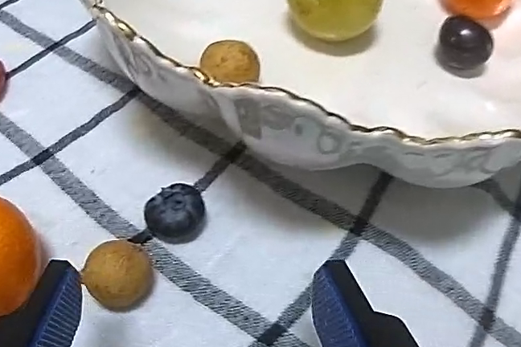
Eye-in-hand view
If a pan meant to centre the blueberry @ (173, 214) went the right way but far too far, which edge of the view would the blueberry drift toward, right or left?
Right
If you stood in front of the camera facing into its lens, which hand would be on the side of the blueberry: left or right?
Right
